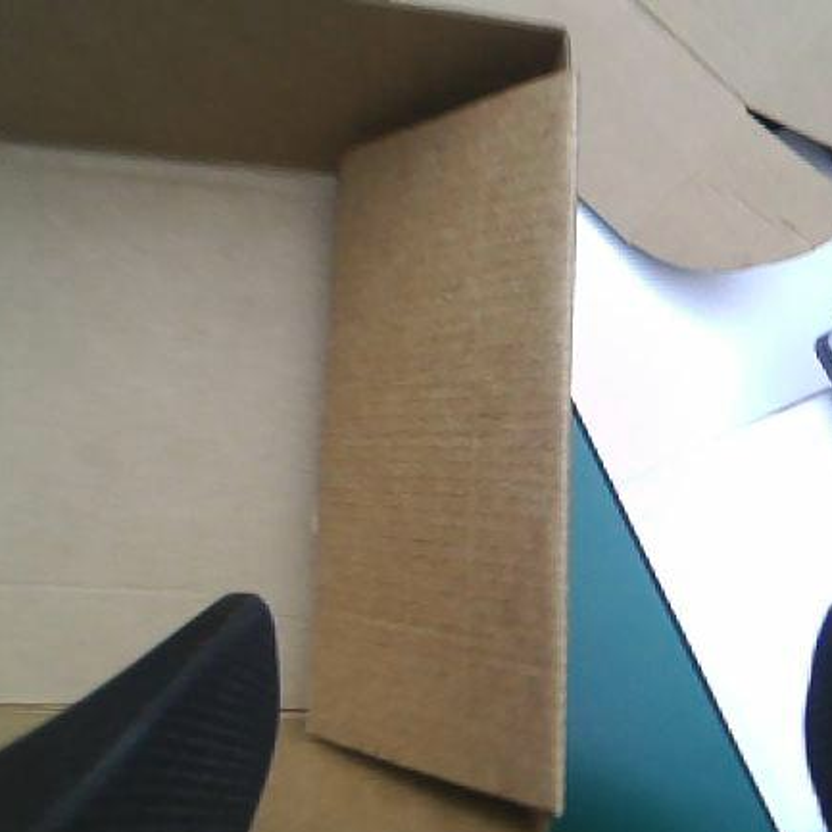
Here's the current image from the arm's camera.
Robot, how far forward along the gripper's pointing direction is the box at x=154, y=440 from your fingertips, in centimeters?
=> 19.8 cm
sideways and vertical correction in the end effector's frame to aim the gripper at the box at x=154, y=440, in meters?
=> 0.131 m to the left, then 0.050 m down
